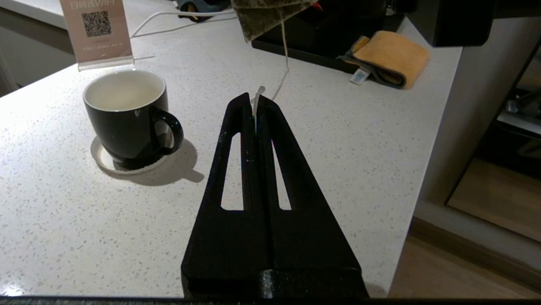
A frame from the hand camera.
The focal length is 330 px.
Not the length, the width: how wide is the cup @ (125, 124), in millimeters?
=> 84mm.
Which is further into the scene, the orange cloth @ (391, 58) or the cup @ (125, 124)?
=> The orange cloth.
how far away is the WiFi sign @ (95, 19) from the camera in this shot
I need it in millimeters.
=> 573mm.
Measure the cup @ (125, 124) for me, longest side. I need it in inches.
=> 4.7in.
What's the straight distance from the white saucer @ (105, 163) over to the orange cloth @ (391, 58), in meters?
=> 0.490m.
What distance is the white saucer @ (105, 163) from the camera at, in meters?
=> 0.416m.
